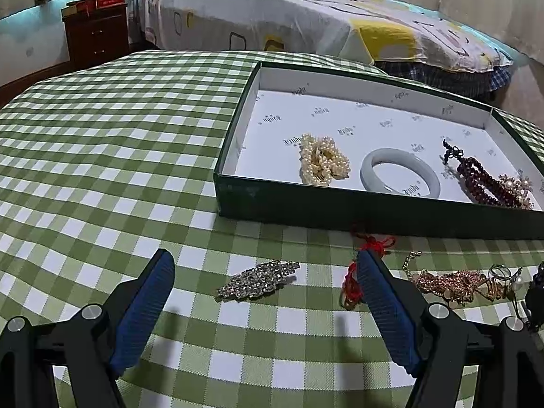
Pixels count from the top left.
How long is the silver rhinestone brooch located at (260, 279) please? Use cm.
4.8
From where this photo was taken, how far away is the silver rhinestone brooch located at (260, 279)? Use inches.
5.6
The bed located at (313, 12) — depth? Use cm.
53.9
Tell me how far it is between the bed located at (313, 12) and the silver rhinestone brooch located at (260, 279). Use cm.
57.7
